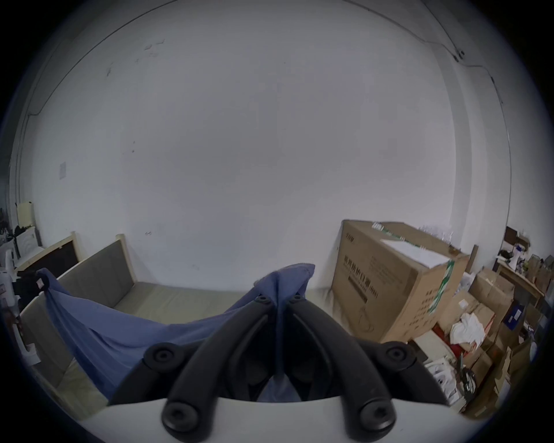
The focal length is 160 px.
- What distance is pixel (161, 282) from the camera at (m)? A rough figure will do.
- Around 0.97 m
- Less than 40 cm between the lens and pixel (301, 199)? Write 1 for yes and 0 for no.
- 0
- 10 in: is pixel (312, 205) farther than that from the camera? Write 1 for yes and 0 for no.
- 1
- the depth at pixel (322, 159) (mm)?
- Around 846 mm
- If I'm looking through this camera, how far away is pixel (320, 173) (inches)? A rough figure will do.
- Around 34 in
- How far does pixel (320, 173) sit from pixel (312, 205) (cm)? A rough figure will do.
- Around 19 cm
